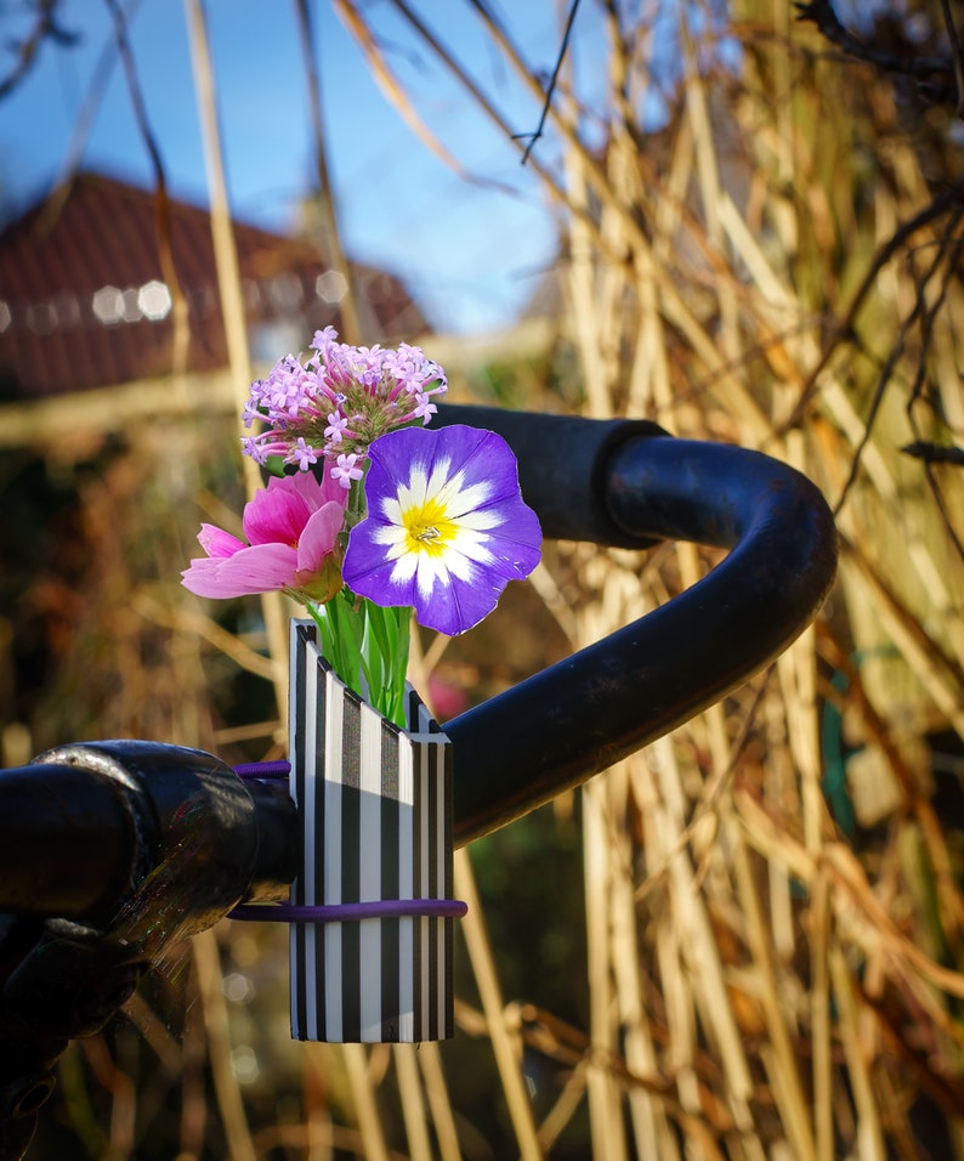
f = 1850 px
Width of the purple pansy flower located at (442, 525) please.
From the image, the width of the purple pansy flower located at (442, 525) is estimated at 3.9 centimeters.
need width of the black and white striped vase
In reality, the black and white striped vase is 2.7 centimeters wide.
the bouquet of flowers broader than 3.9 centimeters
yes
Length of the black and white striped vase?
In the real world, the longest dimension of the black and white striped vase is about 7.9 centimeters.
